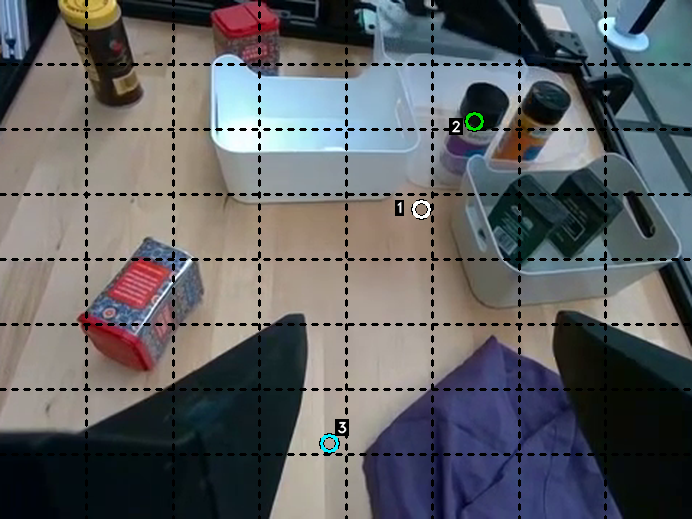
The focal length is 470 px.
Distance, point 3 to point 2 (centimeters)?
I get 32.9 cm.
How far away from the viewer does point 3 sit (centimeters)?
I'd say 37.3 cm.
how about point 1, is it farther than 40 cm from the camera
yes
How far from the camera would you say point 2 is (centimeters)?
I'd estimate 45.7 cm.
